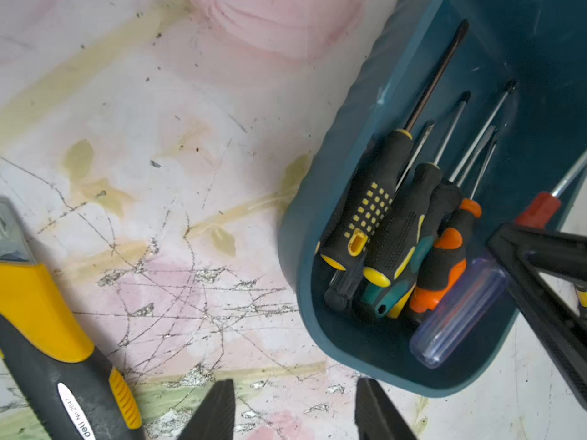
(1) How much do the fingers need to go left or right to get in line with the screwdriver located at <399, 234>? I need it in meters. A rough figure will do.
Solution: right: 0.06 m
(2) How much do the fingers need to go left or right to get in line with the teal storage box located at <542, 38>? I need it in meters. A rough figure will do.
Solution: right: 0.17 m
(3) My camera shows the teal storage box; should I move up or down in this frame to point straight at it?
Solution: up
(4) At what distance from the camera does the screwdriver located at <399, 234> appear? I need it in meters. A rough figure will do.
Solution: ~0.18 m
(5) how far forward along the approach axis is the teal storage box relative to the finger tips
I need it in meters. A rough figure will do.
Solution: ~0.18 m
